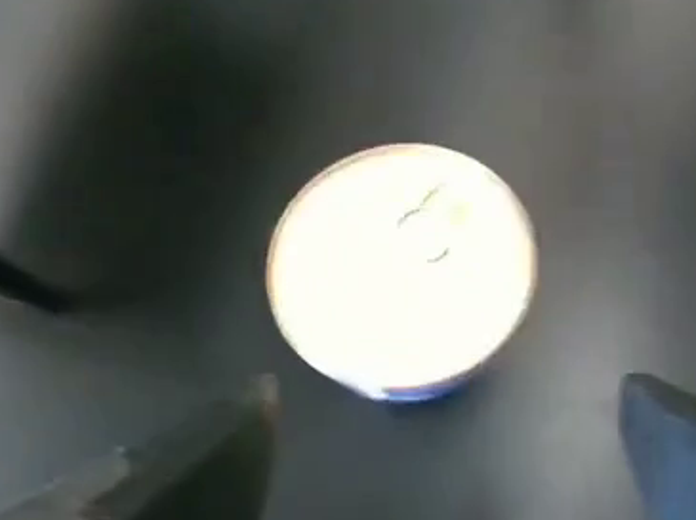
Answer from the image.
How far left or right of the fingertips is the tin located at x=403, y=273? Reply in plain English. The sideways correction needed to align the end effector with the tin located at x=403, y=273 is 0.8 cm to the left.
How far does the tin located at x=403, y=273 lie from the point of view of this shot? Reply in plain English. In camera coordinates, the tin located at x=403, y=273 has a depth of 20.1 cm.
